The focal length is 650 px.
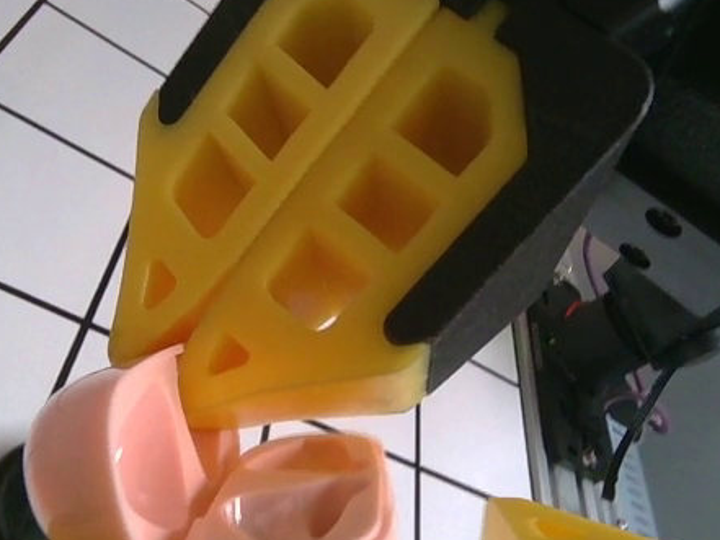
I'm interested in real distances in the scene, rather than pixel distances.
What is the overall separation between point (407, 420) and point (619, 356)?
19.0 cm

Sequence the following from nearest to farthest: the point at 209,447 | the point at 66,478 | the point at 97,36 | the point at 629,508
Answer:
the point at 66,478 < the point at 209,447 < the point at 97,36 < the point at 629,508

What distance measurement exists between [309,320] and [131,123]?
337 mm

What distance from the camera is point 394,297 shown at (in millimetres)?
74

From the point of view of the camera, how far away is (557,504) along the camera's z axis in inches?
16.91

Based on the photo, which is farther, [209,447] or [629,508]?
[629,508]

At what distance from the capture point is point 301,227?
7.9cm

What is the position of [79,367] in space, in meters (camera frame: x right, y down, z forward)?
(-0.124, 0.043, 0.279)

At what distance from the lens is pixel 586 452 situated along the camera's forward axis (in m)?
0.47

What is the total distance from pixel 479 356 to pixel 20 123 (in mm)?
327

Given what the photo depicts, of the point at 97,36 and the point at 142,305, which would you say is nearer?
the point at 142,305

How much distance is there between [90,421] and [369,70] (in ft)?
0.16

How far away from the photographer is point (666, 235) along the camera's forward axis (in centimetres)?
11.1

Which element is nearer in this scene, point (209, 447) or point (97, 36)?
point (209, 447)

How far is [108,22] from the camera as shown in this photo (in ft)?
1.37

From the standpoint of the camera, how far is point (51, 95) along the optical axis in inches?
13.90

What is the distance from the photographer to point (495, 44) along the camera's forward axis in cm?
7.4

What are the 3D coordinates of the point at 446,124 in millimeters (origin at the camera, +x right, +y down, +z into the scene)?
(11, -18, 81)

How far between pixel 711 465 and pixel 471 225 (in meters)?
0.65

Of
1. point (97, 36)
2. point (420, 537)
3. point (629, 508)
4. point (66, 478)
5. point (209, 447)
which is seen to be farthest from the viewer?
point (629, 508)

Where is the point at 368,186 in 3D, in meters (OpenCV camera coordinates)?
(0.001, -0.010, 0.080)

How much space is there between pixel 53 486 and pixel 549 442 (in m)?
0.44

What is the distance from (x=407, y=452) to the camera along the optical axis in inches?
14.71
